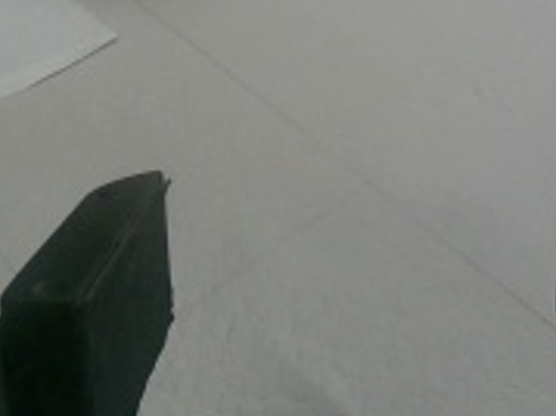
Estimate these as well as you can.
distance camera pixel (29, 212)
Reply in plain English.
The z-distance from the camera to pixel (29, 212) is 18.4 centimetres.
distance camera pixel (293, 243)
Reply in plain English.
The z-distance from the camera to pixel (293, 243) is 18.0 centimetres.
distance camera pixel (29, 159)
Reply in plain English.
The z-distance from the camera to pixel (29, 159) is 19.7 centimetres.
